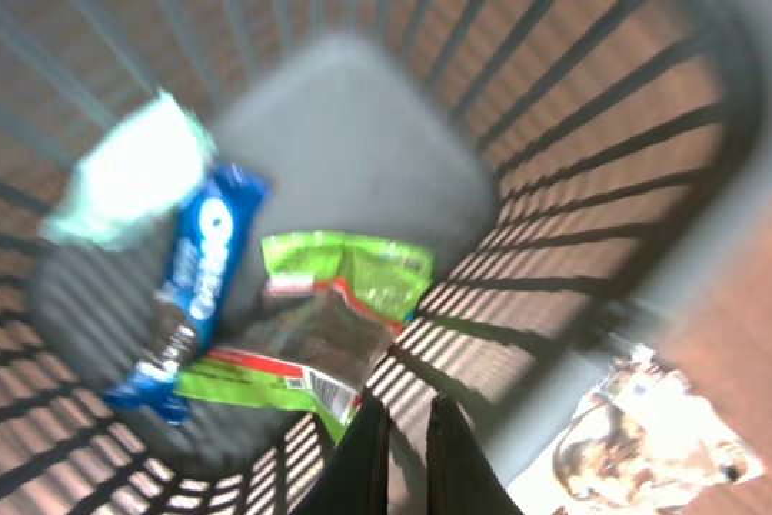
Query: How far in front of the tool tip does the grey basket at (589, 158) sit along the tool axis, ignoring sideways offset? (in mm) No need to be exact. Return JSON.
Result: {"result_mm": 227}
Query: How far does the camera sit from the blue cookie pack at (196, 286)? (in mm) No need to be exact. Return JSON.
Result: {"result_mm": 340}
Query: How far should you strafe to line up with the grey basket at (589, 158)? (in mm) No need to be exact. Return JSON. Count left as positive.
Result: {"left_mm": -120}
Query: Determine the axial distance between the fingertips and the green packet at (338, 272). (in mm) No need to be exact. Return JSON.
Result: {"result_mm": 245}
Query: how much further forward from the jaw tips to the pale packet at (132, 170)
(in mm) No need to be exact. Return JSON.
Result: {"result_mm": 233}
